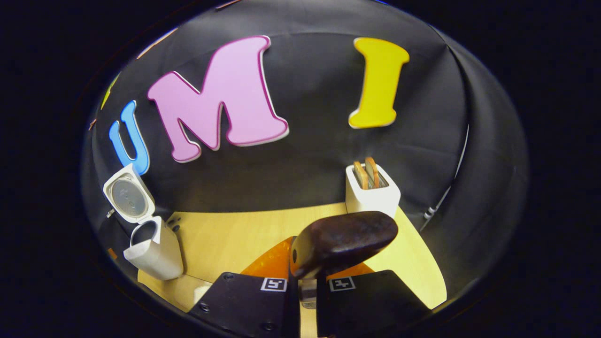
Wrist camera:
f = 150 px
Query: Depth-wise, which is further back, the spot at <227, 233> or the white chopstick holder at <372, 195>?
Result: the spot at <227, 233>
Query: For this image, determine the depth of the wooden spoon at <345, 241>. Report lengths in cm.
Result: 4.9 centimeters
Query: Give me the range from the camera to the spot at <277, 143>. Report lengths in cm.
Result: 38.4 centimeters
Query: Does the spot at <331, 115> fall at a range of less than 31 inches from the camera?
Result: yes
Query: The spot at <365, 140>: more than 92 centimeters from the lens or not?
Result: no
